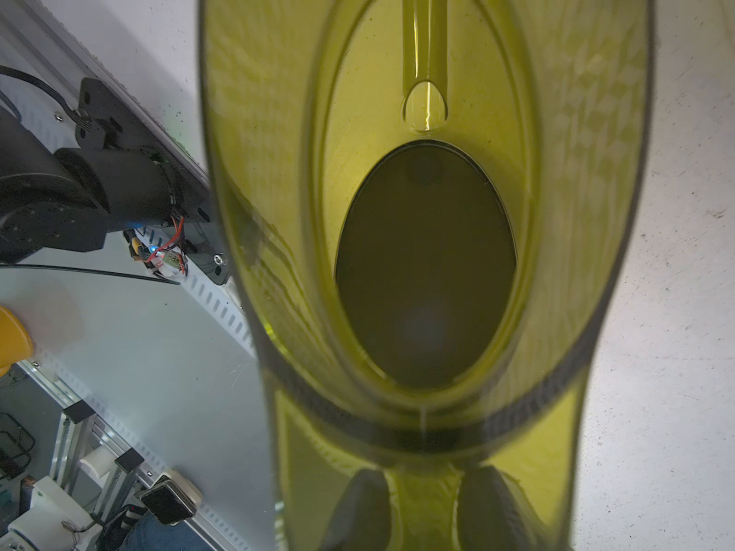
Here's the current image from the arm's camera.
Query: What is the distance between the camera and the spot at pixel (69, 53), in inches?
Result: The spot at pixel (69, 53) sits about 12.8 inches away.
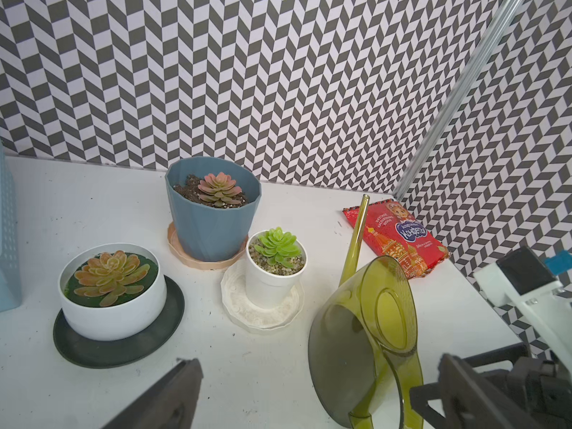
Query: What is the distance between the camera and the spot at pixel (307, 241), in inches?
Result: The spot at pixel (307, 241) sits about 21.8 inches away.
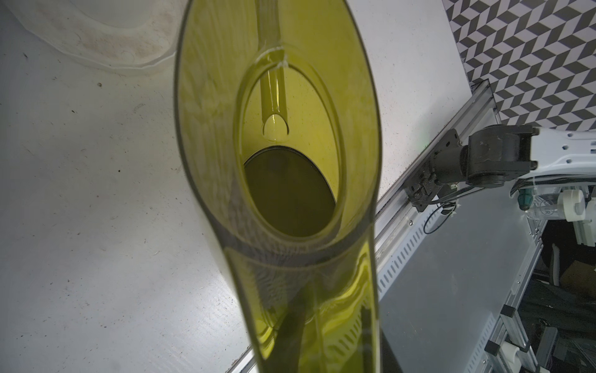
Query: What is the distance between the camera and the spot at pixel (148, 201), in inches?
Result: The spot at pixel (148, 201) sits about 8.9 inches away.
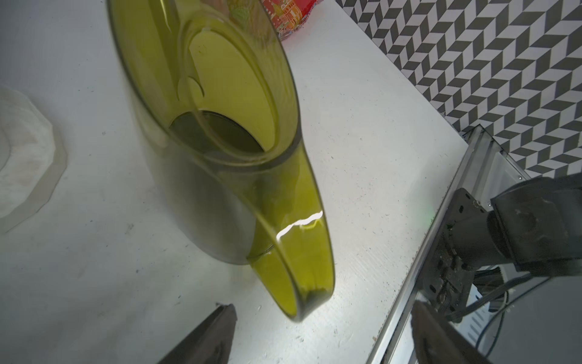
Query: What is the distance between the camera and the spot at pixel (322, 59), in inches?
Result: The spot at pixel (322, 59) sits about 14.4 inches away.
